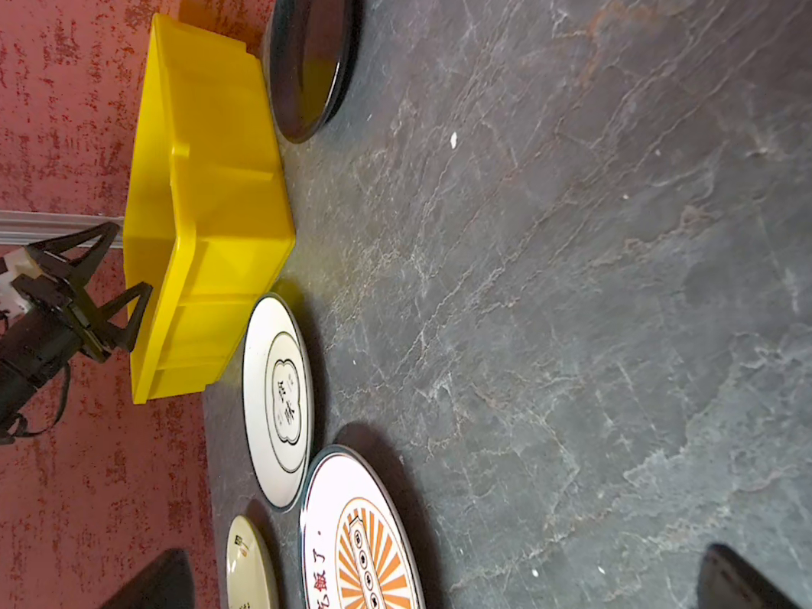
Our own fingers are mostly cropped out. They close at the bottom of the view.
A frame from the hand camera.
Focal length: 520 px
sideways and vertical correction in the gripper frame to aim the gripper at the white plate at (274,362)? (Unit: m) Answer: left by 0.150, down by 0.193
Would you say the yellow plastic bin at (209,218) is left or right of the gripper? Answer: left
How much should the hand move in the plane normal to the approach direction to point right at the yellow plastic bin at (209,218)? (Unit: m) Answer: left by 0.178, down by 0.053
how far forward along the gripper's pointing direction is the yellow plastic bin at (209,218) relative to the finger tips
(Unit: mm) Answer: 333
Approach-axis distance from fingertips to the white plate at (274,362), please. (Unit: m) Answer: 0.348
